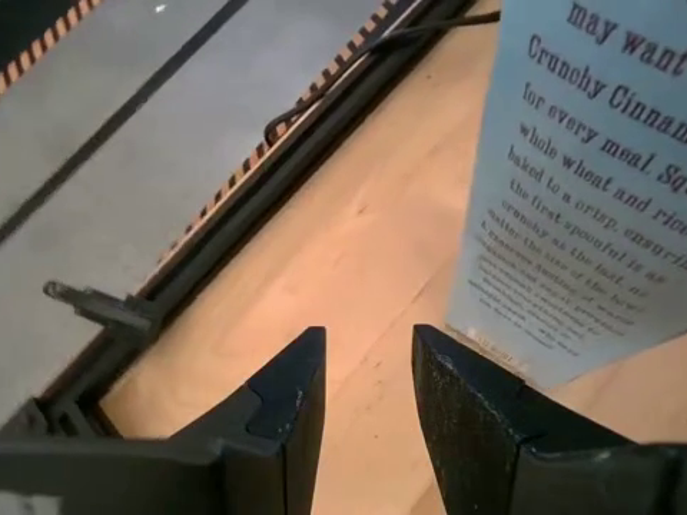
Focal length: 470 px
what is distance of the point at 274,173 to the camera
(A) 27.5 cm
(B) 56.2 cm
(A) 27.5 cm
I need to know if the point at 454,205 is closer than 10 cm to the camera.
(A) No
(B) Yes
(A) No
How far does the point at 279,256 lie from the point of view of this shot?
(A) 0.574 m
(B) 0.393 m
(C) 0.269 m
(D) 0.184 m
(C) 0.269 m
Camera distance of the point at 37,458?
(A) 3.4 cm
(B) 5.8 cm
(A) 3.4 cm
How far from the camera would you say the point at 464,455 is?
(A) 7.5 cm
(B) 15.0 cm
(A) 7.5 cm
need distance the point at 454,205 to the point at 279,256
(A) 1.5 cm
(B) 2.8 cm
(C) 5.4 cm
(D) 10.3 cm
(D) 10.3 cm
